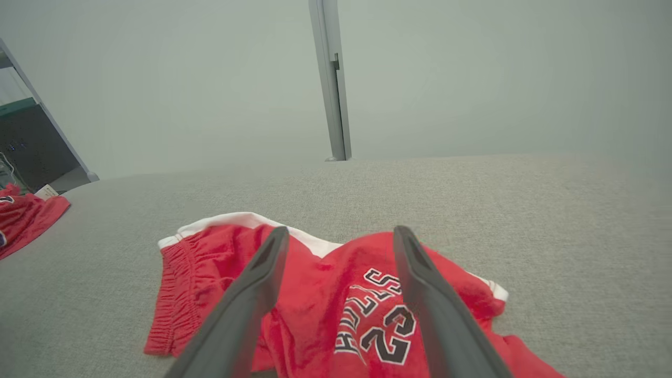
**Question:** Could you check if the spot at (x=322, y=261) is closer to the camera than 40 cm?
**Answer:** Yes

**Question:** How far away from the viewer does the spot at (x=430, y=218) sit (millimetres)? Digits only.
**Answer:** 270

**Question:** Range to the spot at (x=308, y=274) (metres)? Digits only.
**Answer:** 0.17

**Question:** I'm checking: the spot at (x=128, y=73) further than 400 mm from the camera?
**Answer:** Yes

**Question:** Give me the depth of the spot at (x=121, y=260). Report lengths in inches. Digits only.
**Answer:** 11

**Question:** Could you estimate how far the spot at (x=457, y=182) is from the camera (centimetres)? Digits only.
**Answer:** 33

